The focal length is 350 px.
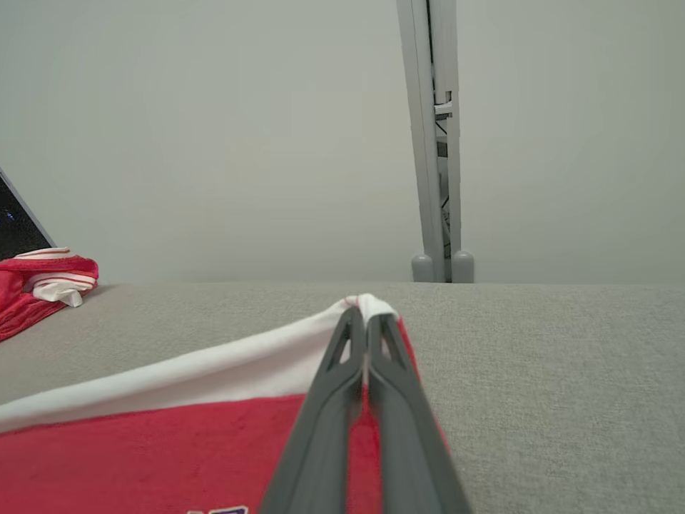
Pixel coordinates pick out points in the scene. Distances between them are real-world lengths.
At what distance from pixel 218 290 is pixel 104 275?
2.207 feet

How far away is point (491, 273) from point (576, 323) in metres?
0.333

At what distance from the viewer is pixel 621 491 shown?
16.6 centimetres

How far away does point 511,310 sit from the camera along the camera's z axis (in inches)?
12.03

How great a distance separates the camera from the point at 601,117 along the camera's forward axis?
425 mm

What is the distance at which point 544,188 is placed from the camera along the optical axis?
496mm

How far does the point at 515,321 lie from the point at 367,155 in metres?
0.351

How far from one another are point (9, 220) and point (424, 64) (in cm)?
168.1

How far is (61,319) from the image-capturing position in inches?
17.75

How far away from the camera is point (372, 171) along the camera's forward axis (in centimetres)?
56.1

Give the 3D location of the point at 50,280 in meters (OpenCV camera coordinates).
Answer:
(-0.387, 0.032, 0.478)

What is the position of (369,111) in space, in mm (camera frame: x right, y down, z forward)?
(41, -212, 513)

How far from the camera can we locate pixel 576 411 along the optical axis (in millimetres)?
208

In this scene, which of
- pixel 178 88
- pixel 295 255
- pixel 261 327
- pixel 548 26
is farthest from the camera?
pixel 295 255

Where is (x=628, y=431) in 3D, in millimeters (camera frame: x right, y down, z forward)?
(166, 101, 192)

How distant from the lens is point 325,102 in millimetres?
523

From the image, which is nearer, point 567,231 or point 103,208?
point 567,231

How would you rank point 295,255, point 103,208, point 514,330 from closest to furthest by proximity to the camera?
point 514,330 → point 295,255 → point 103,208

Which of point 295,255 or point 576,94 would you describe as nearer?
point 576,94

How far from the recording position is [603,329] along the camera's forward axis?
10.48 inches

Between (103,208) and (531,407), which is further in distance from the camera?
(103,208)

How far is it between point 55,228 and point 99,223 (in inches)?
6.48

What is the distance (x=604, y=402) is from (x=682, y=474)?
5.0cm
